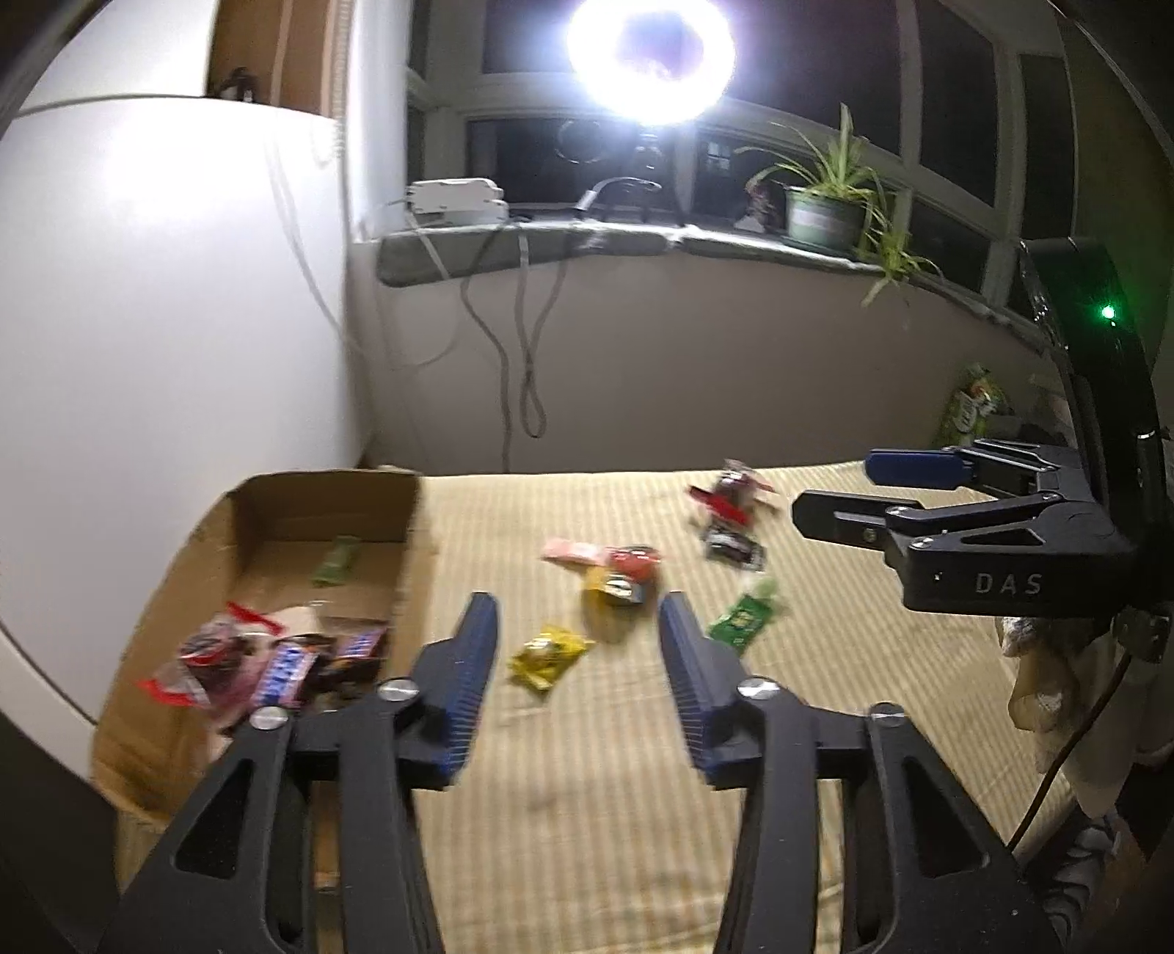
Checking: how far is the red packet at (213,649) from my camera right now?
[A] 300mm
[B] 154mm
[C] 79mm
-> [B]
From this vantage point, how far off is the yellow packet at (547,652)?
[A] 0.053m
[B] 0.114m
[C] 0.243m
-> [C]
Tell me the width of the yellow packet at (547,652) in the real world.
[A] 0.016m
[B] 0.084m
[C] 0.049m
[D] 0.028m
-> [D]
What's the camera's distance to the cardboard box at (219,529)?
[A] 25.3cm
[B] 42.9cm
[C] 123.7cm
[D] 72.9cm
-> [A]
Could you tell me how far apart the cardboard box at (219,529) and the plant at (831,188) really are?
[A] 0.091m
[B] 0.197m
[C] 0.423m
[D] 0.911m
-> [D]
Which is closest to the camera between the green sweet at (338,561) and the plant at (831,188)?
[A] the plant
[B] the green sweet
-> [B]
